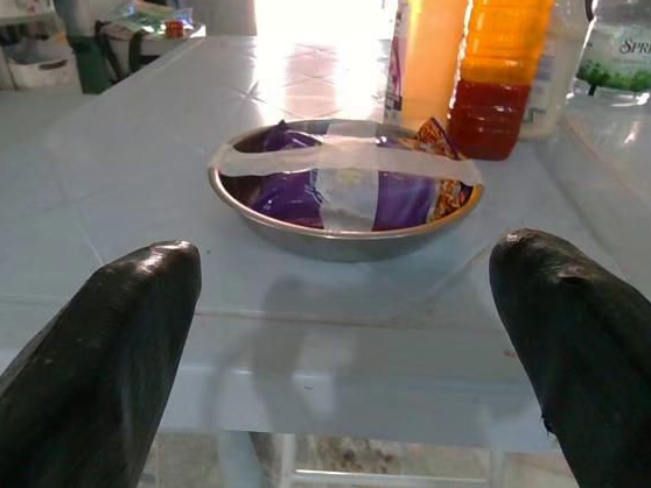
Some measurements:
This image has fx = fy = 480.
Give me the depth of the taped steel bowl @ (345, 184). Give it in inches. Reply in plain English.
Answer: Looking through the camera, the taped steel bowl @ (345, 184) is about 10.6 inches away.
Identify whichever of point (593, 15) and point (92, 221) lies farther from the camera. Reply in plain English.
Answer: Of point (593, 15) and point (92, 221), the one with the larger depth is point (593, 15).
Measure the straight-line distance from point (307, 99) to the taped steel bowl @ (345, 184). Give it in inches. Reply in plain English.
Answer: The distance separating point (307, 99) and the taped steel bowl @ (345, 184) is roughly 12.1 inches.
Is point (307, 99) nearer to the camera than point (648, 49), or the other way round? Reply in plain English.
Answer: In the comparison between point (648, 49) and point (307, 99), the closer to the camera is point (648, 49).
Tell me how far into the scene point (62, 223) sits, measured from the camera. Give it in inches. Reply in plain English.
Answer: The range from the camera to point (62, 223) is 11.5 inches.
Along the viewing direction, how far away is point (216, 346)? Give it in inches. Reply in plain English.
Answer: Point (216, 346) has a depth from the camera of 8.3 inches.
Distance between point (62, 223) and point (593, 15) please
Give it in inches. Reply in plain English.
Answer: The direct distance between point (62, 223) and point (593, 15) works out to 16.7 inches.
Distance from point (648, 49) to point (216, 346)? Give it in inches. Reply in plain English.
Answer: A string stretched from point (216, 346) to point (648, 49) would measure 15.7 inches.
